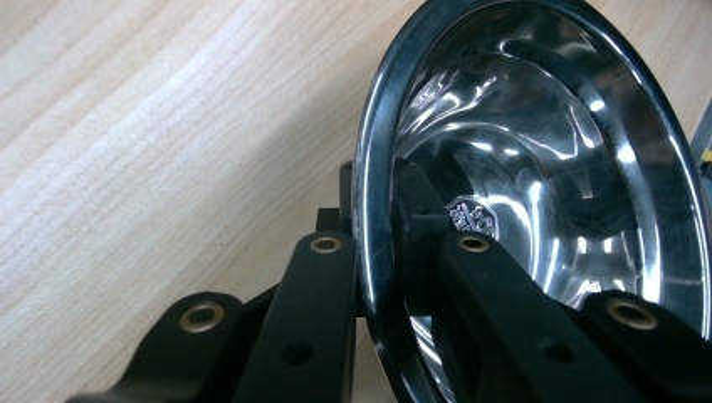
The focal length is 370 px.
Estimate the camera's range to the point at (126,267).
(1) 2.6 inches
(2) 1.5 inches
(3) 4.7 inches
(3)
I need to know if the bowl at (538,177) is closer than 3 inches to the camera.
(1) No
(2) Yes
(1)
What's the depth of the point at (81,116) in this frame?
(1) 1.1 inches
(2) 2.3 inches
(3) 4.9 inches
(4) 0.5 inches
(3)
What distance separates the point at (32,175) from the camera?
(1) 7.0 inches
(2) 10.5 inches
(3) 15.9 inches
(4) 4.6 inches
(4)
please estimate depth for the point at (583,210)
(1) 9.7 inches
(2) 4.3 inches
(3) 2.8 inches
(4) 6.4 inches
(4)
